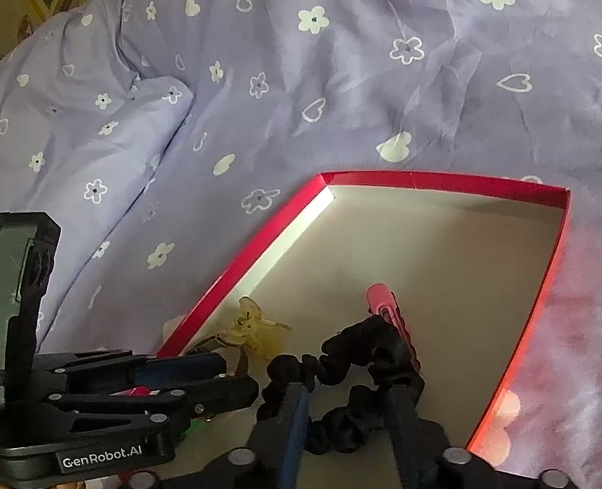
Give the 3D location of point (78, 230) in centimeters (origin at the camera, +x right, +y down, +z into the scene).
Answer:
(-39.5, -4.4, 50.3)

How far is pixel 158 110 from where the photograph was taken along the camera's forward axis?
1.946 ft

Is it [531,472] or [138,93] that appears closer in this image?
[531,472]

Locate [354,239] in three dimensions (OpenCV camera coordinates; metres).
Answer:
(0.039, -0.004, 0.244)

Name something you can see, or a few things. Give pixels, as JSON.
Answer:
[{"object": "black ruffled cloth scrunchie", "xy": [343, 387]}]

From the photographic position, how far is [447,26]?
0.309 m

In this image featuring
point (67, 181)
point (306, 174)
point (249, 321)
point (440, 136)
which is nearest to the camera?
point (249, 321)

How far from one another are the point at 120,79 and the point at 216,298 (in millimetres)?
764

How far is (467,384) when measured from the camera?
0.408ft

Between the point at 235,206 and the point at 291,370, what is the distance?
24.2 cm

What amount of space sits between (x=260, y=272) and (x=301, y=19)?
365 mm

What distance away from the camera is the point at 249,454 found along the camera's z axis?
0.236 ft

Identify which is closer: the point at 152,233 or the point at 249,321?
the point at 249,321

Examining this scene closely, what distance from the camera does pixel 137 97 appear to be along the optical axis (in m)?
0.645

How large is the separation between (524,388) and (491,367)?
1.9cm

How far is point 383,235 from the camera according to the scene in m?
0.231

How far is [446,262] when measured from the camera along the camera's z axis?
0.602 ft

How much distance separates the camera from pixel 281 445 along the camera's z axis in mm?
78
